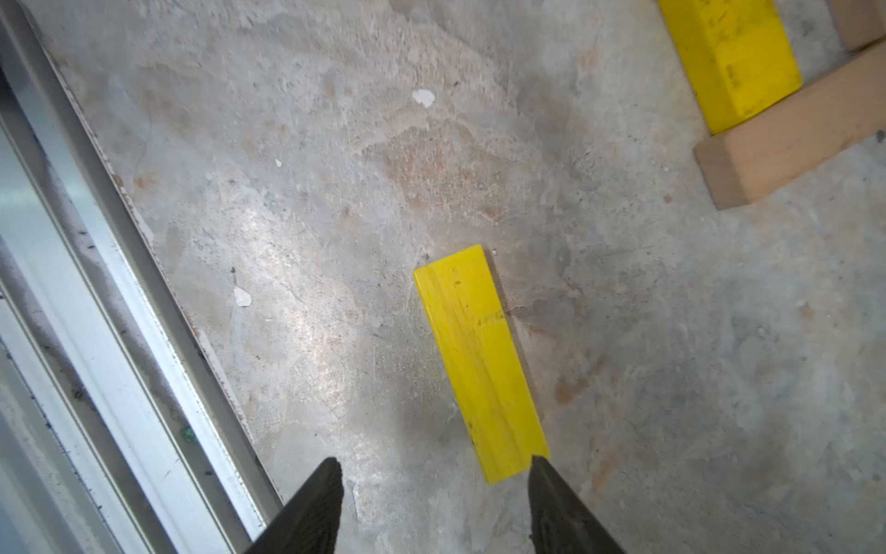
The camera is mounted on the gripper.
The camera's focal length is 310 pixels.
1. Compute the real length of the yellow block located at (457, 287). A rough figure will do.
9 cm.
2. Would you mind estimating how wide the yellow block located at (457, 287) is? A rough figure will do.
3 cm or so.
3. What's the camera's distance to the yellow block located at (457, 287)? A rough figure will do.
13 cm or so.
